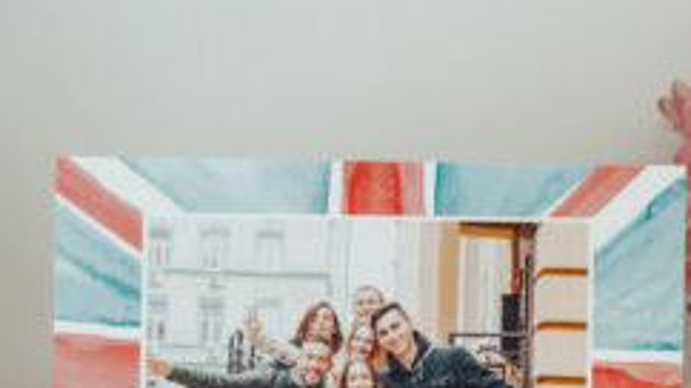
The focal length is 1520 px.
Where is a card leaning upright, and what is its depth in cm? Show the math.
Pixel: (366, 375)
Endpoints: (58, 363), (681, 380)
Size in the image = √((681 − 58)² + (380 − 363)²) = 623 px
Physical size ≈ 14.7 cm
Distance = focal length × physical size / size in the image = 1520 × 14.7 / 623 = 35.9 cm
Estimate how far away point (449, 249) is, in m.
0.357
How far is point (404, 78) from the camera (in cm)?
45.2
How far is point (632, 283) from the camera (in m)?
0.359
